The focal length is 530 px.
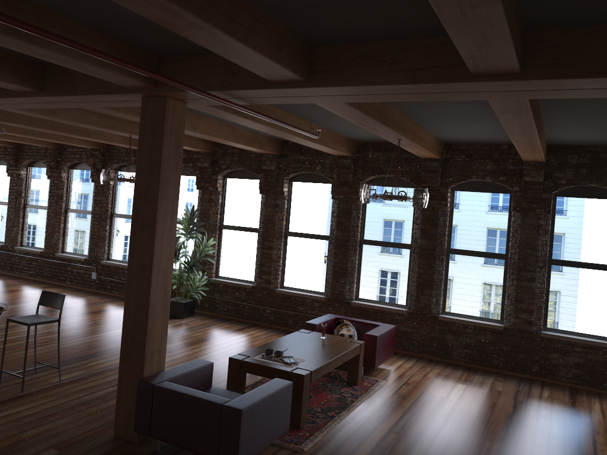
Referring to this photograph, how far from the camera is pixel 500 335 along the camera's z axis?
7801 mm

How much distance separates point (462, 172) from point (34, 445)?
256 inches

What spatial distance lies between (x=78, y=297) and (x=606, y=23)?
10.5m

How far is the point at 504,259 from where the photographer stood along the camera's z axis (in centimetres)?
799

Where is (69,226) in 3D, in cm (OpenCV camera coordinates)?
(-545, 54, 1223)

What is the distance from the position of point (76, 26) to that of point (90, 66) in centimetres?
30

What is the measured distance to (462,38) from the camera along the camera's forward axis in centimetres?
270

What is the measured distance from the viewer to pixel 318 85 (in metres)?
3.87

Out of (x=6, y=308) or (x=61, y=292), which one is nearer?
(x=6, y=308)

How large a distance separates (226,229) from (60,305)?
4.52 meters

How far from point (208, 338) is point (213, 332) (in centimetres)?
44

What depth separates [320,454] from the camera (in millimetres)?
4710

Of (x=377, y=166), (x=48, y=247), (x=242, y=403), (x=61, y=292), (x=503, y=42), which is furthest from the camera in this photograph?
(x=48, y=247)

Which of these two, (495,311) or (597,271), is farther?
(495,311)

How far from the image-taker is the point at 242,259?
1009 centimetres

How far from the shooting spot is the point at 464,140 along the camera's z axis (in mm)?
7822

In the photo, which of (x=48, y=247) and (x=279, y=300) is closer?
(x=279, y=300)

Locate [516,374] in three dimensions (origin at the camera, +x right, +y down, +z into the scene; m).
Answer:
(3.11, 2.50, 7.67)

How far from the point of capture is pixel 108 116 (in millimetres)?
7825

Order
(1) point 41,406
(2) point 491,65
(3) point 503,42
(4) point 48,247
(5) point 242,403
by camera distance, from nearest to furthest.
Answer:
(3) point 503,42 → (2) point 491,65 → (5) point 242,403 → (1) point 41,406 → (4) point 48,247

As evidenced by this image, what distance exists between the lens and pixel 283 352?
5.92 meters

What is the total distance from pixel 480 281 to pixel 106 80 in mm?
6180

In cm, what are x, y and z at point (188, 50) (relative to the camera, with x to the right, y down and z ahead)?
(-93, -124, 426)
